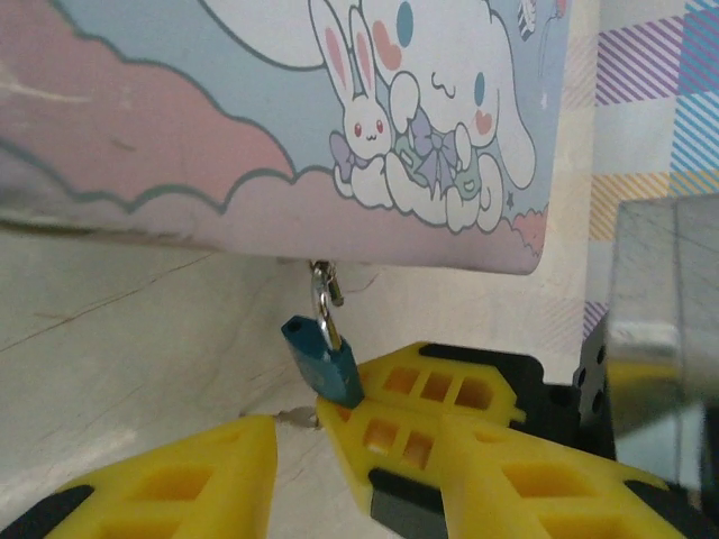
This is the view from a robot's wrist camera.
Work out how far the spot at pixel column 498, row 359 is from the camera's viewpoint. No need to be exact.
135 mm

How far would I have to move to get from the spot at pixel column 358, row 109 to the spot at pixel column 498, row 359 in a straight line? No need to be exact.
92 mm

Depth to the spot at pixel column 515, row 200, please. No need to be exact.
136 mm

Which has the larger depth value, the spot at pixel column 551, row 103 or the spot at pixel column 389, row 206?
The spot at pixel column 551, row 103

Which of the spot at pixel column 428, row 317 or the spot at pixel column 358, row 109 is the shorter distance from the camera?
The spot at pixel column 358, row 109

The spot at pixel column 424, row 212 — depth? No need to be exact.
96 mm

